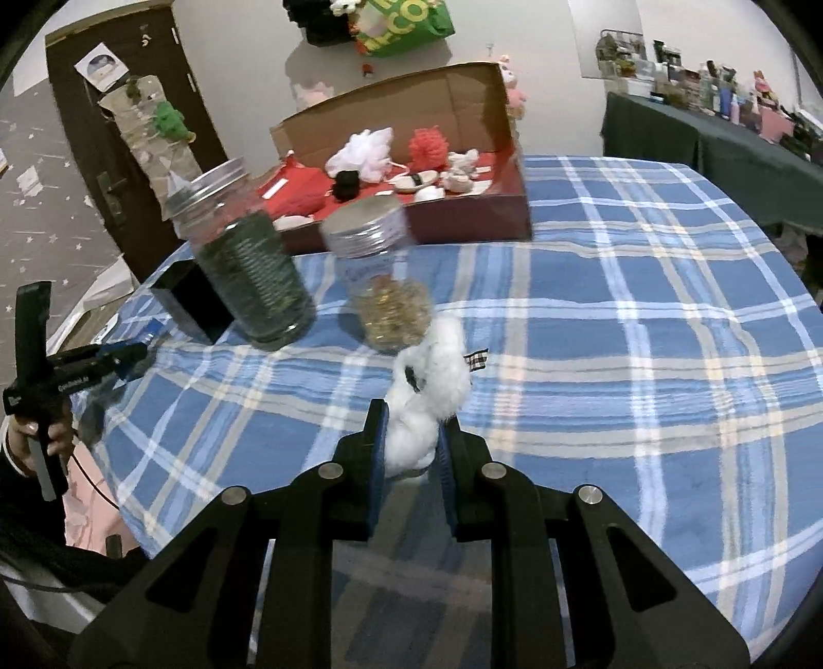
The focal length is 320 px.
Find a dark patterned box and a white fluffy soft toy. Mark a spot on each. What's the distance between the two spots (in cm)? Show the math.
Dark patterned box: at (192, 301), depth ≈ 22.0 cm
White fluffy soft toy: at (432, 381), depth ≈ 11.4 cm
Difference in the image plane ≈ 19.3 cm
Depth difference = 22.0 − 11.4 = 10.6 cm
Total distance = √(difference in the image plane² + depth difference²) = √(19.3² + 10.6²) = 22.0 cm
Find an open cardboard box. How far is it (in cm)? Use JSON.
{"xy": [463, 222], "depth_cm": 22.3}
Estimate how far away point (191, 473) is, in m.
0.15
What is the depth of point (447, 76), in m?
0.33
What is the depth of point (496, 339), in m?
0.17
